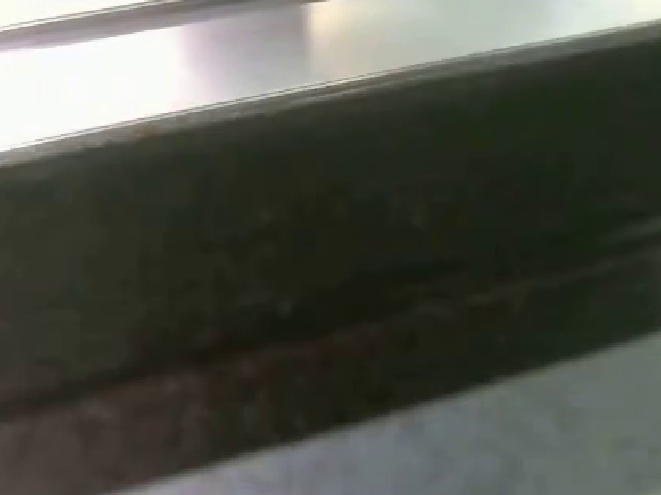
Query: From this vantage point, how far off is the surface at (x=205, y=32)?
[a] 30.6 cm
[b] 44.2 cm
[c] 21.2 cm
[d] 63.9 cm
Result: [c] 21.2 cm
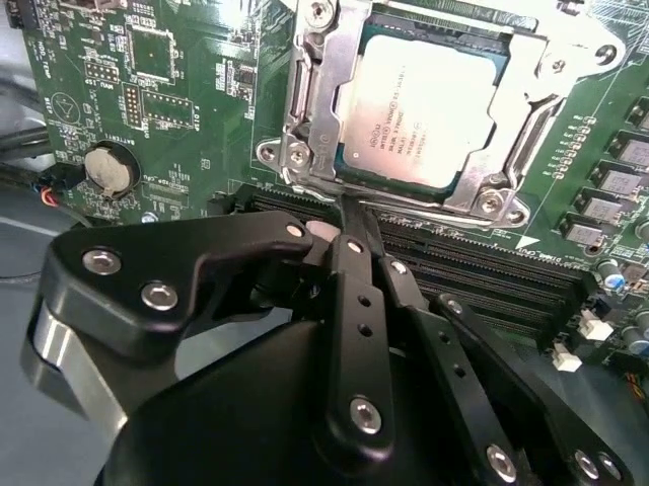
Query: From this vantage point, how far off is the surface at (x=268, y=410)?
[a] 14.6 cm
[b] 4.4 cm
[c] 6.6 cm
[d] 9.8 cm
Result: [c] 6.6 cm
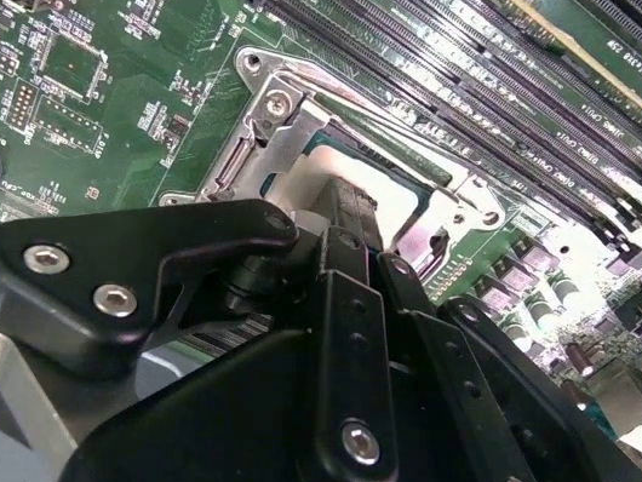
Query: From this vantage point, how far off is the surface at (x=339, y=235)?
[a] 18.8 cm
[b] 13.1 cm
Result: [b] 13.1 cm
